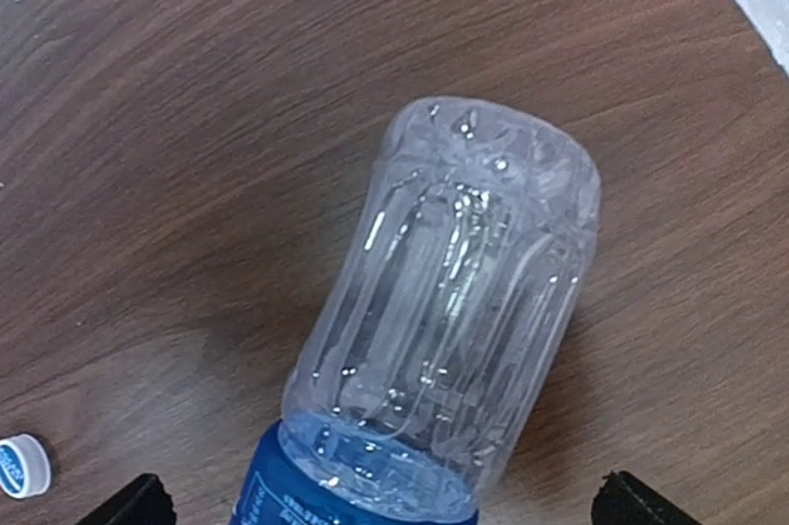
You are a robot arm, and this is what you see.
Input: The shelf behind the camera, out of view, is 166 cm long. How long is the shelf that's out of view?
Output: The shelf is 166 cm long.
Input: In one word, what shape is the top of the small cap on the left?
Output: Round
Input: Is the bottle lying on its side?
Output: Yes, the bottle is lying on its side.
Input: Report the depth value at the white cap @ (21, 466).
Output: 175 millimeters
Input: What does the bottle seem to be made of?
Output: Clear plastic
